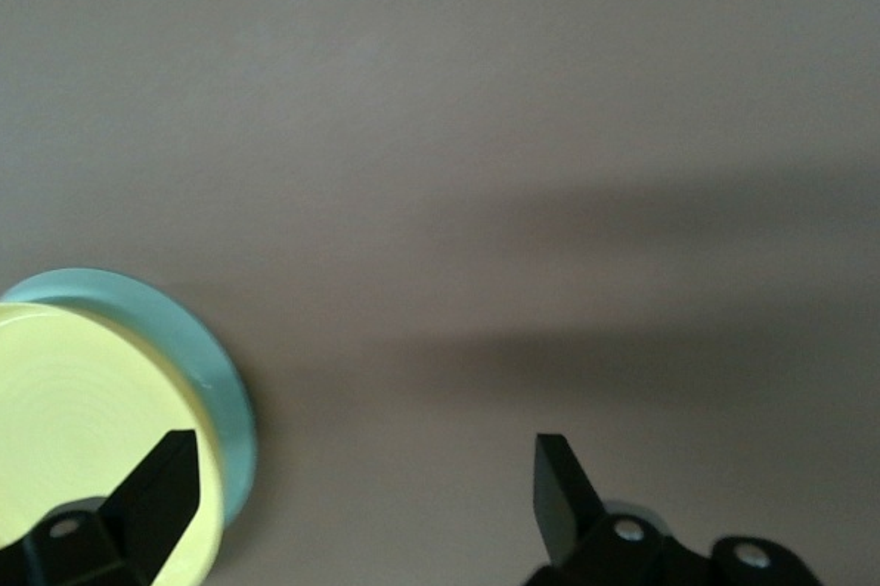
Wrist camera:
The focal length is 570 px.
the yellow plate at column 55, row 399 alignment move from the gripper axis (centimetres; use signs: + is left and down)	(18.5, 4.6)
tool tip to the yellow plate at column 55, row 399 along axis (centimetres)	14.7
